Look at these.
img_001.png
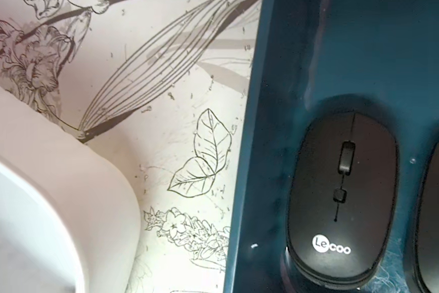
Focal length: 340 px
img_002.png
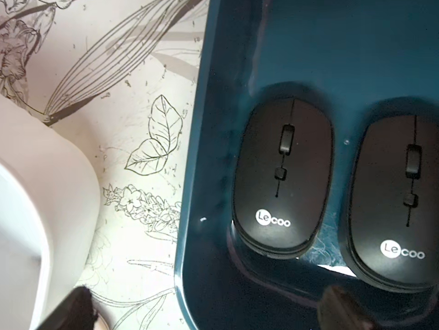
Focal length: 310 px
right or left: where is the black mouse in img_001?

right

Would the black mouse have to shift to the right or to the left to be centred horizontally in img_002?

left

